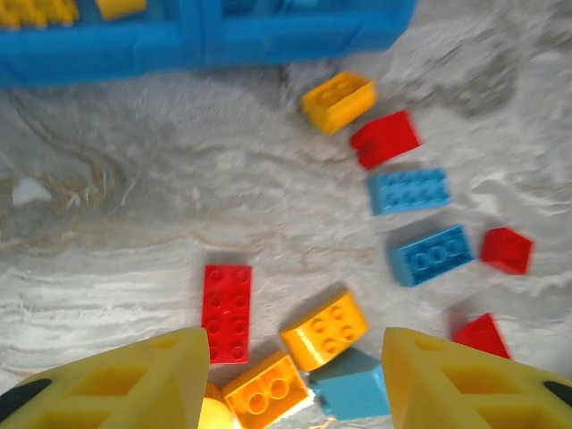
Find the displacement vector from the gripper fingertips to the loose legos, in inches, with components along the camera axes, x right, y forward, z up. 0.9, 5.9, -1.8
